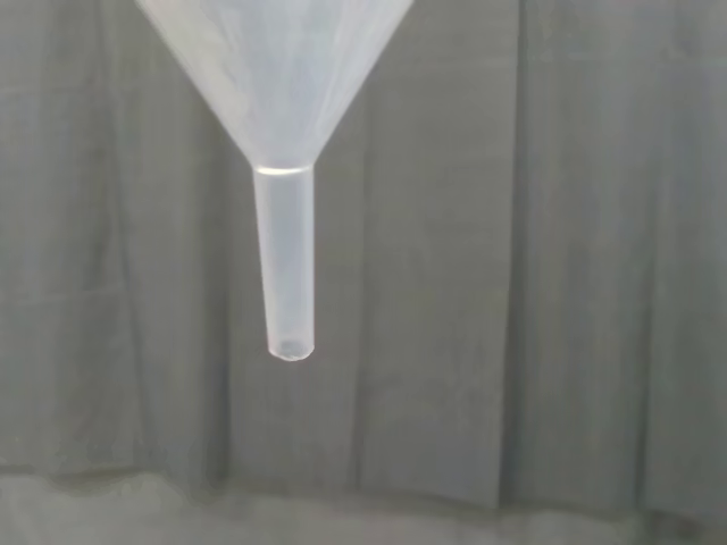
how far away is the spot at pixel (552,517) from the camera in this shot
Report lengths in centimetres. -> 110.8
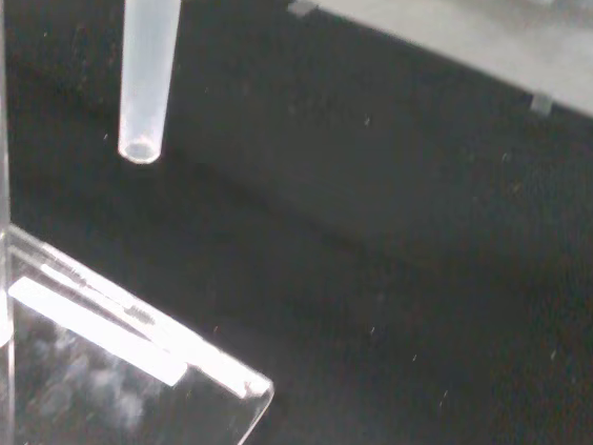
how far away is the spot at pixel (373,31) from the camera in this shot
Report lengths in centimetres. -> 64.5
